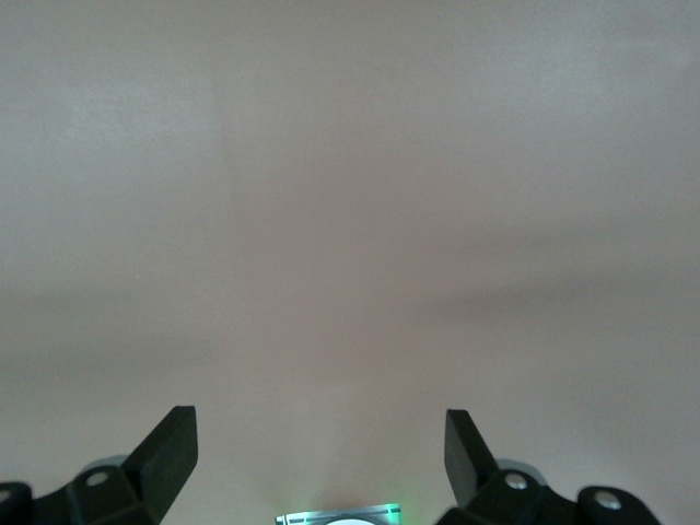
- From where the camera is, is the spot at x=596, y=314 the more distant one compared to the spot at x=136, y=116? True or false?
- True.
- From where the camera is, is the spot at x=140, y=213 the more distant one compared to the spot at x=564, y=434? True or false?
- False.
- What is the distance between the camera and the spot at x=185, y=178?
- 20.6 inches.
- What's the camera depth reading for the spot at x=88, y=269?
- 21.5 inches.
